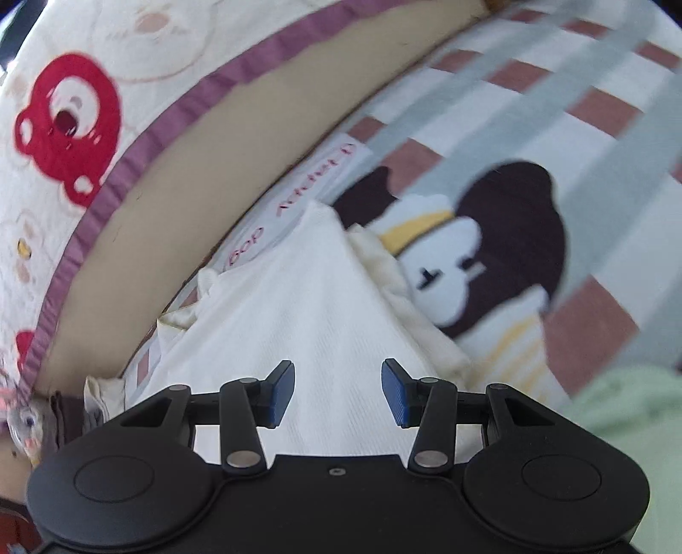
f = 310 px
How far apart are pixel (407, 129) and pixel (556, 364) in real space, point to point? Roughly 32.7 centimetres in a straight line.
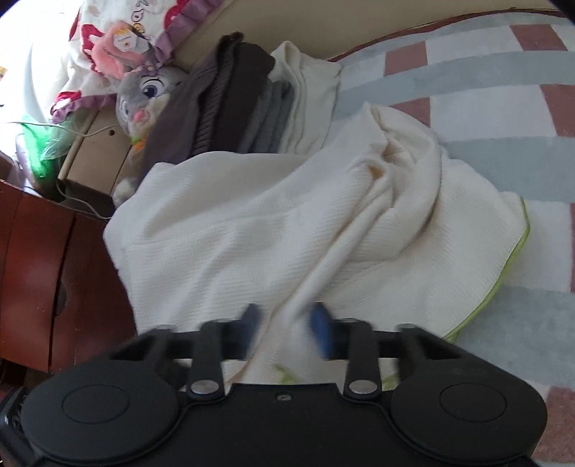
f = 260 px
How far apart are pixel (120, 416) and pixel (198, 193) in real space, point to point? Roughly 19.7 centimetres in a straight line.
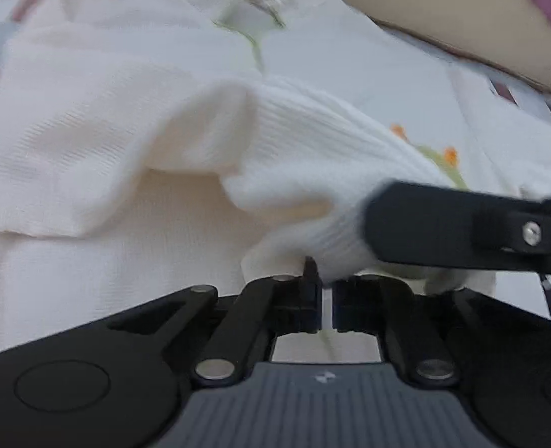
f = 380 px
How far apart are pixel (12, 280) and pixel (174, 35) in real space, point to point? Roughly 25.2 centimetres in a straight line.
